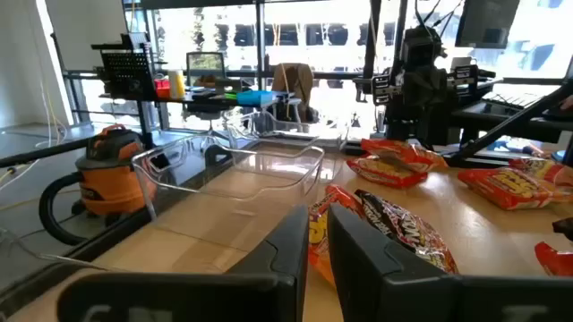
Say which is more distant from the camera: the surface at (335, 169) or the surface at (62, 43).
The surface at (62, 43)
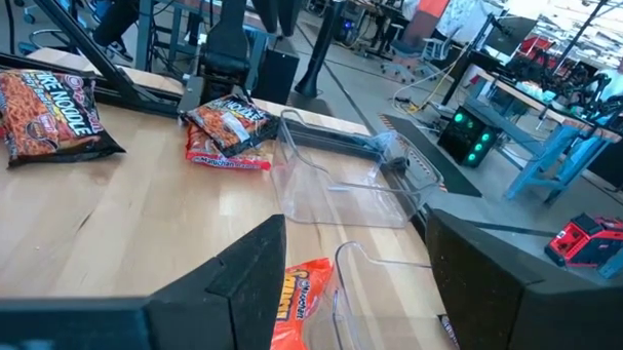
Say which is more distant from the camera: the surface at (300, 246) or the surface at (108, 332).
The surface at (300, 246)
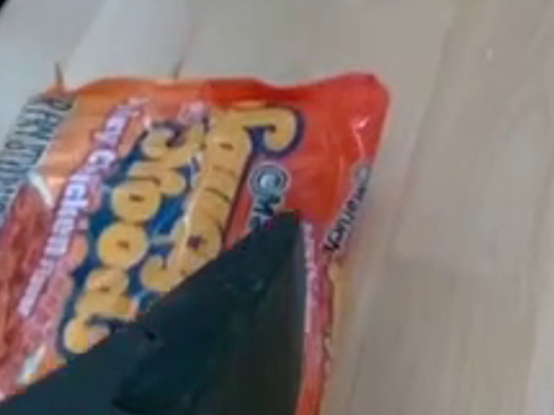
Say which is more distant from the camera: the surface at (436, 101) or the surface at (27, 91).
The surface at (27, 91)
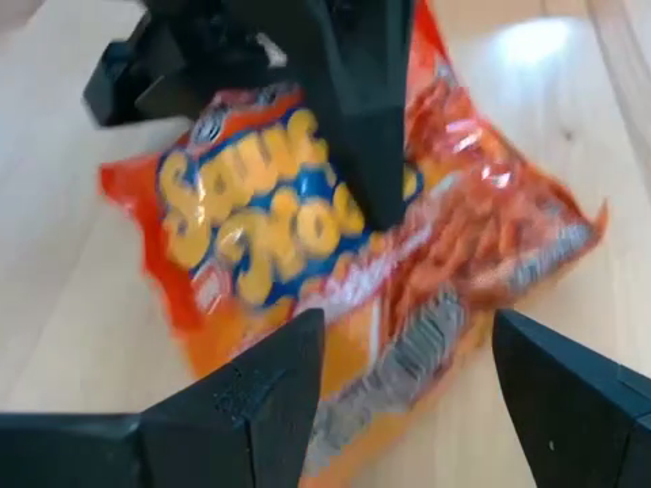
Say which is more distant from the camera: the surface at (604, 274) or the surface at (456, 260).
The surface at (604, 274)
